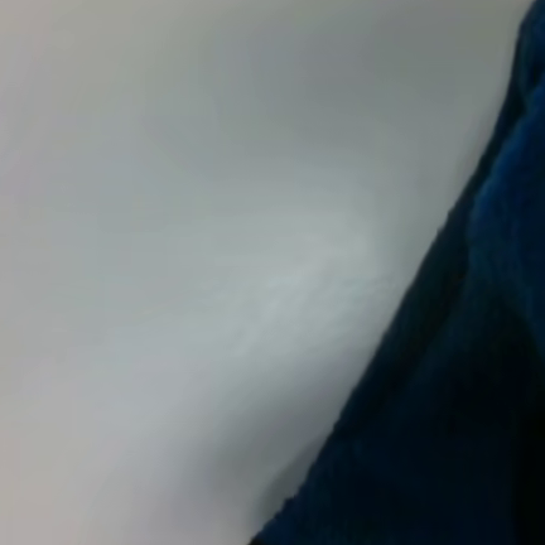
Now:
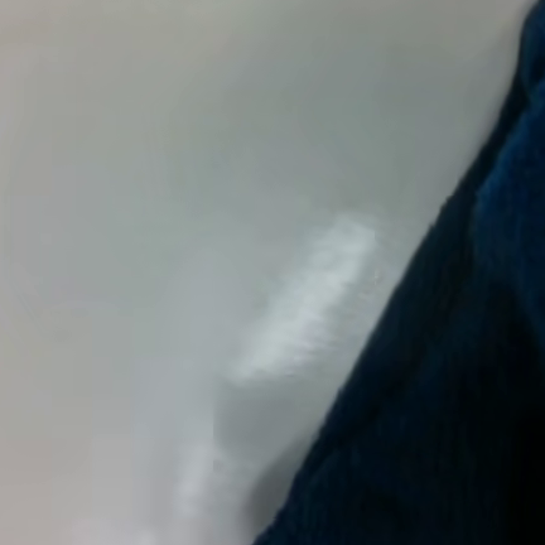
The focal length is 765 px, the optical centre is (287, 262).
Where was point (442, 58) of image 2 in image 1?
out of view
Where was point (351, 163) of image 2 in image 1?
out of view
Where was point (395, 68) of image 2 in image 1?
out of view
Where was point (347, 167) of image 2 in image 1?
out of view
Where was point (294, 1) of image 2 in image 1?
out of view
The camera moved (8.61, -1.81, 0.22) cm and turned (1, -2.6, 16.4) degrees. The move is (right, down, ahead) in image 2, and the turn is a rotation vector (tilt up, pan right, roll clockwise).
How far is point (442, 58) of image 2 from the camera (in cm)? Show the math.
Match in image 1: out of view, so can't triangulate
Depth by eye ≈ 12.8 cm
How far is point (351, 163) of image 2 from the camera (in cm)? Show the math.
Match in image 1: out of view, so can't triangulate
Depth by eye ≈ 12.9 cm
